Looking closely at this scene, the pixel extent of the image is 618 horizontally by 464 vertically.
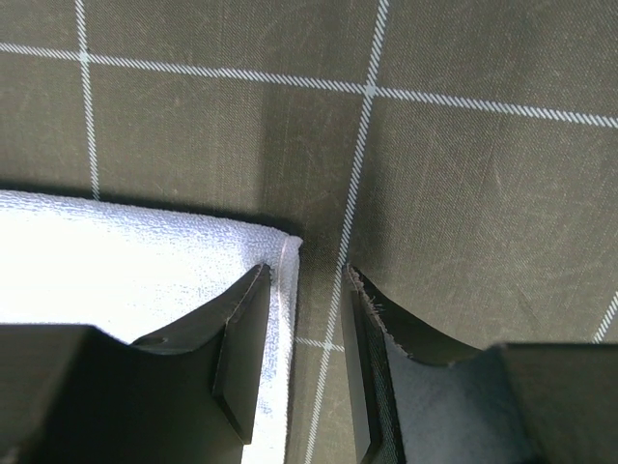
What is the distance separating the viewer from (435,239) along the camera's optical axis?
14.4 cm

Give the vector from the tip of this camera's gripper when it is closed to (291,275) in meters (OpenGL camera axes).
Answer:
(-0.005, 0.000, -0.003)

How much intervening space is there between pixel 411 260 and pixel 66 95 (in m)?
0.152

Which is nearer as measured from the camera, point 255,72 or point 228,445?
point 228,445

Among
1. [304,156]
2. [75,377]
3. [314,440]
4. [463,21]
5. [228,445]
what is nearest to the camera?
[75,377]

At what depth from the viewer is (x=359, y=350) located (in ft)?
0.319

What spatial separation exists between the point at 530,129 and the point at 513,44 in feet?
0.090

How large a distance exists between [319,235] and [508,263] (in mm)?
73

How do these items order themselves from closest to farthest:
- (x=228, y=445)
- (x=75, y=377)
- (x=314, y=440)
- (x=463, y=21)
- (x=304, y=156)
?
(x=75, y=377)
(x=228, y=445)
(x=463, y=21)
(x=304, y=156)
(x=314, y=440)

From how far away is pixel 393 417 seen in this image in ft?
0.205

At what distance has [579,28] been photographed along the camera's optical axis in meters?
0.114

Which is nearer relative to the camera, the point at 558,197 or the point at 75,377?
the point at 75,377

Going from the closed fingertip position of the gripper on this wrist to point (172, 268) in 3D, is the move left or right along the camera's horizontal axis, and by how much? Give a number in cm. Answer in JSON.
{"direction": "left", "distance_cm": 5.6}

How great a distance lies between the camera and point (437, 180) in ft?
0.448

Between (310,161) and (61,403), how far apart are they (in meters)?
0.120

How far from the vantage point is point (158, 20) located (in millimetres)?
133

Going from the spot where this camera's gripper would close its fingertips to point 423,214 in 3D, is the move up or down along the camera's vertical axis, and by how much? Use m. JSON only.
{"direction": "up", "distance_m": 0.024}

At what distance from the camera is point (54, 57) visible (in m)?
0.144

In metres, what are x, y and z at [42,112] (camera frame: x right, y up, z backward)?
(-0.110, 0.049, -0.153)

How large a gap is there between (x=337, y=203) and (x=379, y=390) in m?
0.084

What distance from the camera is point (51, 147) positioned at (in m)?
0.158

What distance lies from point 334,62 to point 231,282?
95 millimetres

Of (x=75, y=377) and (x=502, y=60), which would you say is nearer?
(x=75, y=377)

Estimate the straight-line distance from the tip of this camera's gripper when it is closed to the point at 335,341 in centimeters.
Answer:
3.8

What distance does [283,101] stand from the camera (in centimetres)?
13.6

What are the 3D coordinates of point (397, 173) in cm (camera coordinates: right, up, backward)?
(3.2, 2.1, -13.8)

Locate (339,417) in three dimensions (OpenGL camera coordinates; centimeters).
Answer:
(1.4, -9.0, -18.2)
